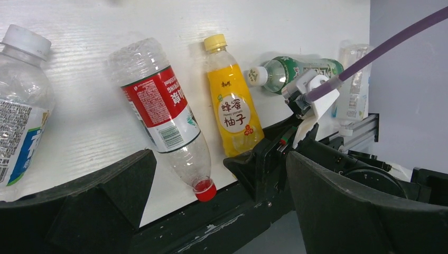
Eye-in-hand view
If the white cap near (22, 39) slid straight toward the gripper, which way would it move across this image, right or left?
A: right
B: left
A
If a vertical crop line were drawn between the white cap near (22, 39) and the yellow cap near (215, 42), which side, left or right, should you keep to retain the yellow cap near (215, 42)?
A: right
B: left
A
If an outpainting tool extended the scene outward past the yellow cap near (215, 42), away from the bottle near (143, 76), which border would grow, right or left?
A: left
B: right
B
